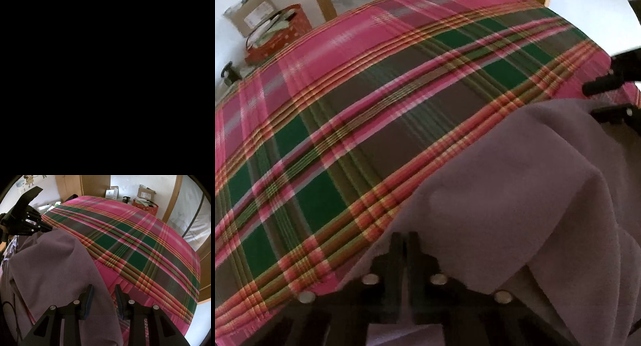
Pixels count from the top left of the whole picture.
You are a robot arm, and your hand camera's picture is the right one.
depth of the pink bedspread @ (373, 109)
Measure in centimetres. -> approximately 15.3 cm
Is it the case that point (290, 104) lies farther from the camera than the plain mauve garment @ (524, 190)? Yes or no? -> yes
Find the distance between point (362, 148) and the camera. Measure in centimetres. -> approximately 14.0 cm
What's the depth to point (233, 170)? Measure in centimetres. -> approximately 13.7 cm
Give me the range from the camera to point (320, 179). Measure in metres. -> approximately 0.132 m
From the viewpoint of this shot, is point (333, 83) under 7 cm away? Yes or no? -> no
